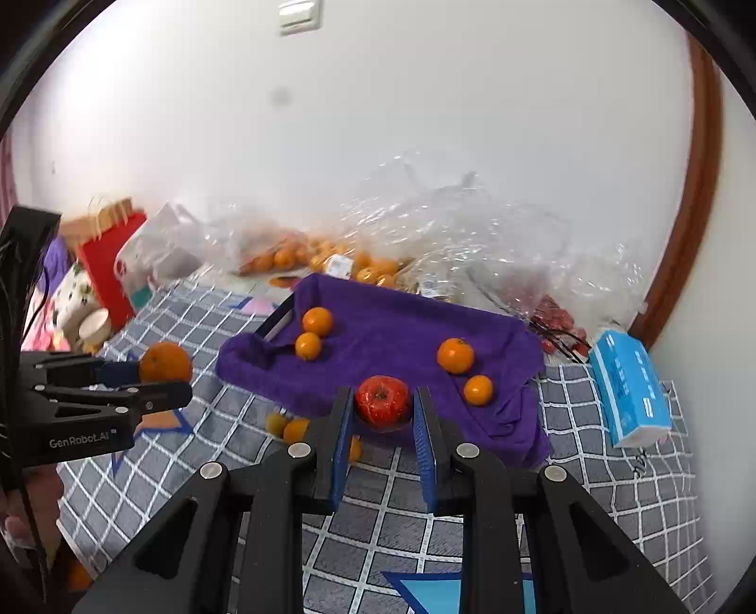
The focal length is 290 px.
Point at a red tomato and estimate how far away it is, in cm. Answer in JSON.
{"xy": [383, 400], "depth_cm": 10.4}
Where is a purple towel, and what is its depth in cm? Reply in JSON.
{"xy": [392, 330], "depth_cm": 39.5}
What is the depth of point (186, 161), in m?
0.524
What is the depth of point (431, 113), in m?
0.385
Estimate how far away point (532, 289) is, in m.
0.368
